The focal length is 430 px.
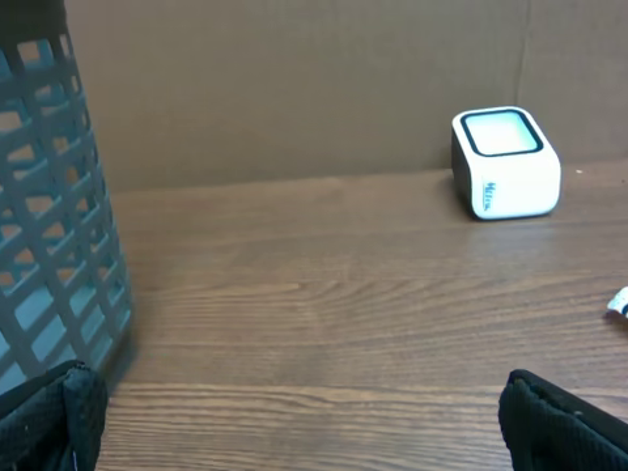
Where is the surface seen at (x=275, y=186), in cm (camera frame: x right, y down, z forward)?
(-5.7, -7.2, 62.4)

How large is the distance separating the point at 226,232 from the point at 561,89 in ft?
1.495

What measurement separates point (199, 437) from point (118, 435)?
5.9 centimetres

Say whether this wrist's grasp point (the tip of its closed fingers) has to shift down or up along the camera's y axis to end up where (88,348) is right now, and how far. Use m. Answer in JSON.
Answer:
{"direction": "down", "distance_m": 0.040}

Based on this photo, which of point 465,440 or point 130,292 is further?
point 130,292

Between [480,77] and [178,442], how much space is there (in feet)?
1.733

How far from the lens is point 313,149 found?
631mm

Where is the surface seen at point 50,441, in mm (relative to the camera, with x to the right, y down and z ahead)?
(-50, 39, 78)

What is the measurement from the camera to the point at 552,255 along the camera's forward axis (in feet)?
1.324

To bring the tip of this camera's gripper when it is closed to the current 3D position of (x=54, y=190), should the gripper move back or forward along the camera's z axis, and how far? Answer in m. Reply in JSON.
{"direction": "forward", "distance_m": 0.137}

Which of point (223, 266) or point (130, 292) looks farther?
point (223, 266)

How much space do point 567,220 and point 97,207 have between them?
1.459 feet

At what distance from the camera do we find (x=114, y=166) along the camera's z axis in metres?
0.695

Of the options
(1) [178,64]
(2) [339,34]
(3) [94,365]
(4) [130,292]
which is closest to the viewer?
(3) [94,365]

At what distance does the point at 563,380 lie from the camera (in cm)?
28.6

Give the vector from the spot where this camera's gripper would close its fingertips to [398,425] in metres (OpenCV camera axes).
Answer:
(0.058, 0.087, 0.175)

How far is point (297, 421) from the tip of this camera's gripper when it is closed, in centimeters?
20.6

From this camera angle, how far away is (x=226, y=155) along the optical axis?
65.6cm

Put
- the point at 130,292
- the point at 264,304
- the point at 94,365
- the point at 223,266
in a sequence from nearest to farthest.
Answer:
the point at 94,365, the point at 130,292, the point at 264,304, the point at 223,266

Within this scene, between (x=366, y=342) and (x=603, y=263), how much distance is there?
230mm

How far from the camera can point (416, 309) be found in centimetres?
36.2

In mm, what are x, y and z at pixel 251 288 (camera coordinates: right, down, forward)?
(-61, 52, 412)

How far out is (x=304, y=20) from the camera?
0.541 metres

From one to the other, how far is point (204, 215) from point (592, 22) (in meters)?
0.523

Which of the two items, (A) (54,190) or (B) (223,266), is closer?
(A) (54,190)

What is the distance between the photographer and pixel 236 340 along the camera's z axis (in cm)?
35.3

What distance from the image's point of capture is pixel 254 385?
12.19 inches
